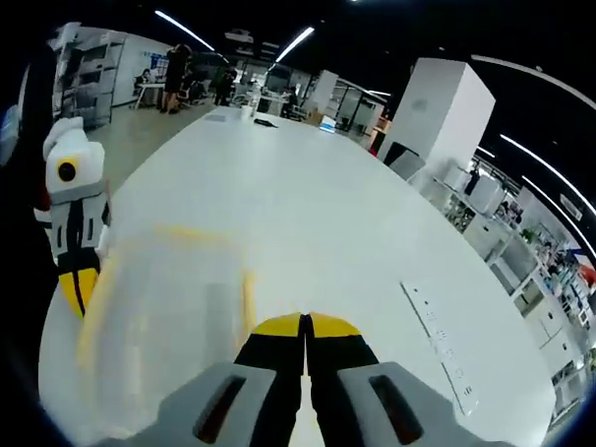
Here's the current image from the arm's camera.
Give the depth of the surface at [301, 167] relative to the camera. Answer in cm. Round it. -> 69 cm
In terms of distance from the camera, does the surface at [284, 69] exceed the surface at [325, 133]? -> yes
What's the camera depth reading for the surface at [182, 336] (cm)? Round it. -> 18 cm
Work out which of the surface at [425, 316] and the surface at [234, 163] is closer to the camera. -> the surface at [425, 316]
